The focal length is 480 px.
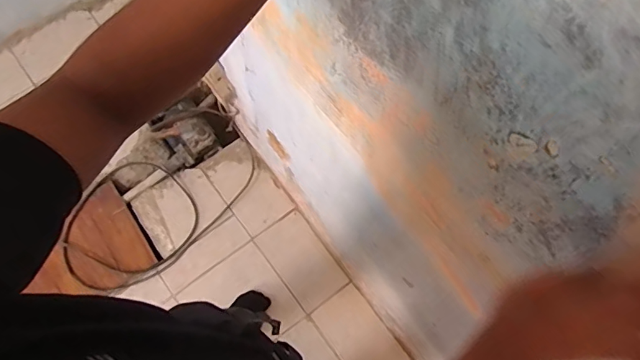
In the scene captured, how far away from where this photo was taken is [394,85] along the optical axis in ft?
1.624

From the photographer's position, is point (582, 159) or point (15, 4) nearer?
point (582, 159)

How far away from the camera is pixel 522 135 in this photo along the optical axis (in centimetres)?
35.7

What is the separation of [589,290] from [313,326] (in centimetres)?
124.2

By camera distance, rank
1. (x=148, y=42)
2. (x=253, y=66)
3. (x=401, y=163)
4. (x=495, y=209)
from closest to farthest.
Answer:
(x=148, y=42) < (x=495, y=209) < (x=401, y=163) < (x=253, y=66)

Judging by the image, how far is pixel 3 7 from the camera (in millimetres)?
1584

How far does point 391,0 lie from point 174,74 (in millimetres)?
187

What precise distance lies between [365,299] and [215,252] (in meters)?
0.496

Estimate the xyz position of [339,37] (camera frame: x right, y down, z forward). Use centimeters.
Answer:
(2.2, -15.8, 53.0)

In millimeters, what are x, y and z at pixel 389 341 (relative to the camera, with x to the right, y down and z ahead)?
(203, 474, 1410)

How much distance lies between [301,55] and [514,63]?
41.5 cm

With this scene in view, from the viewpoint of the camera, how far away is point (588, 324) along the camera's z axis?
12.48 inches

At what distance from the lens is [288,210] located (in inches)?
61.69

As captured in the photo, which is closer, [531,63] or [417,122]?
[531,63]

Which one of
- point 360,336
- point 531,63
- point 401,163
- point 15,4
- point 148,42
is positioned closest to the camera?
point 531,63

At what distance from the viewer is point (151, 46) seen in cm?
36.4

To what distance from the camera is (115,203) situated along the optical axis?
158.7 centimetres

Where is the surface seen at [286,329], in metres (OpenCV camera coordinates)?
(-0.104, 0.462, 1.479)

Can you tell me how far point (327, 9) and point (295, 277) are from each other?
1.126 metres

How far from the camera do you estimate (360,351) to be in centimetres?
142.9

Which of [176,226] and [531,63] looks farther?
[176,226]

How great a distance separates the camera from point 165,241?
1541 mm

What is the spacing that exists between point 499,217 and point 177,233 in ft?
4.102
